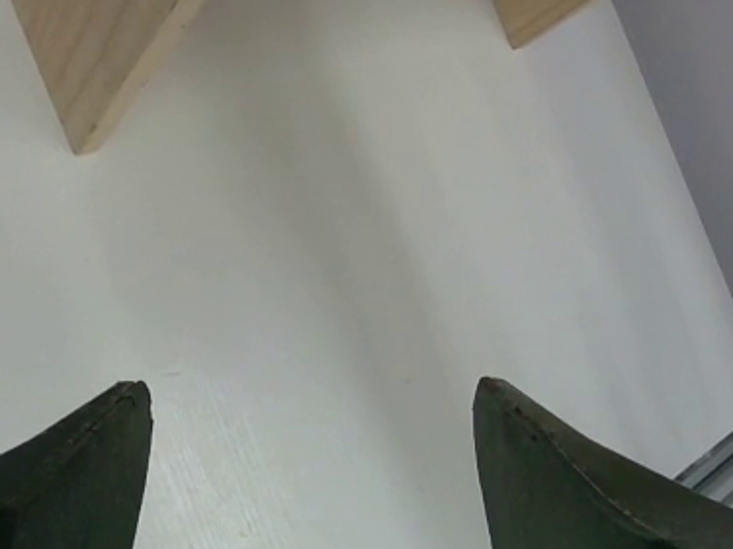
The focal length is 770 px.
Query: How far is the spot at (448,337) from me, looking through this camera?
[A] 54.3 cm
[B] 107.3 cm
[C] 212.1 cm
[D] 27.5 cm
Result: A
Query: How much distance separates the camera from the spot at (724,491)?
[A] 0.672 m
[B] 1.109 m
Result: A
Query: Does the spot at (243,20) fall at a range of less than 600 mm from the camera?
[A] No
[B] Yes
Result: B
